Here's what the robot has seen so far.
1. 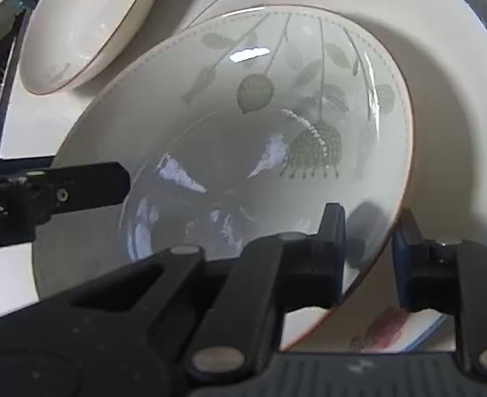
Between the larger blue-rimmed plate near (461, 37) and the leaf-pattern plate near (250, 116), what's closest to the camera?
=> the larger blue-rimmed plate
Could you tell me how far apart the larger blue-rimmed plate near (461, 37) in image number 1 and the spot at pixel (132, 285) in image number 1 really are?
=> 15.4 centimeters
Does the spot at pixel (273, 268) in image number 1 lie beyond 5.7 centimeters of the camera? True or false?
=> true
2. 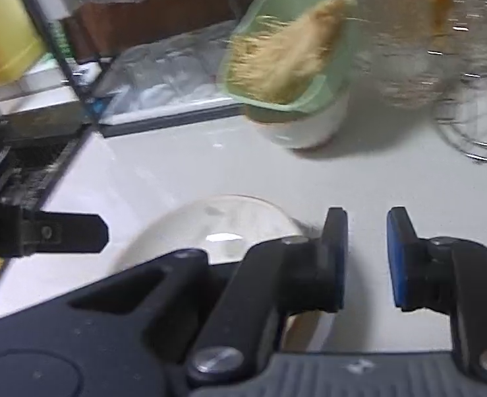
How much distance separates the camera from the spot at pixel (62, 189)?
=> 65.7 centimeters
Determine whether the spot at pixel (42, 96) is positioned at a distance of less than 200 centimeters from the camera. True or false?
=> true
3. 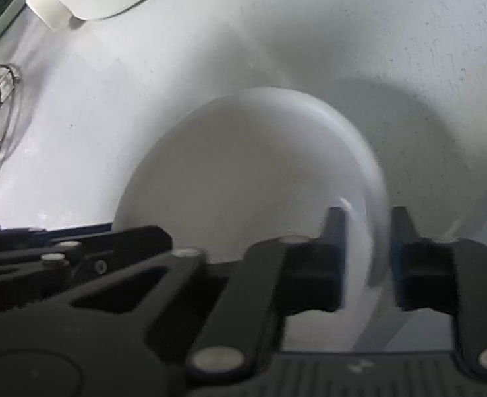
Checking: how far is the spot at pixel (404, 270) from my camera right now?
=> 9.5 centimeters
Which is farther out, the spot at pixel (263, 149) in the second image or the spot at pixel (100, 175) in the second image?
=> the spot at pixel (100, 175) in the second image
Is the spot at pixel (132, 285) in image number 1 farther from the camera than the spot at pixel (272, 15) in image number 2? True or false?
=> false
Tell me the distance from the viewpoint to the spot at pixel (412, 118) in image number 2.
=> 48.7 centimeters
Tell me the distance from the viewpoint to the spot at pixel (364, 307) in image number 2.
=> 36.2 centimeters
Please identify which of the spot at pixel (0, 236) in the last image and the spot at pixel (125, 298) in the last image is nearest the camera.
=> the spot at pixel (125, 298) in the last image
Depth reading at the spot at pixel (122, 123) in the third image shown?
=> 30.1 centimeters
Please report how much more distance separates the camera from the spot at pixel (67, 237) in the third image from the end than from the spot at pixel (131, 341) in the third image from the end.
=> 15.3 centimeters
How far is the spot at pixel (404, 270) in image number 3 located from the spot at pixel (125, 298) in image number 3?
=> 5.5 centimeters
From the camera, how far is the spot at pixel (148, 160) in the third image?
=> 18.9 centimeters
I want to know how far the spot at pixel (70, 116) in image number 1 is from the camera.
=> 38.1 centimeters
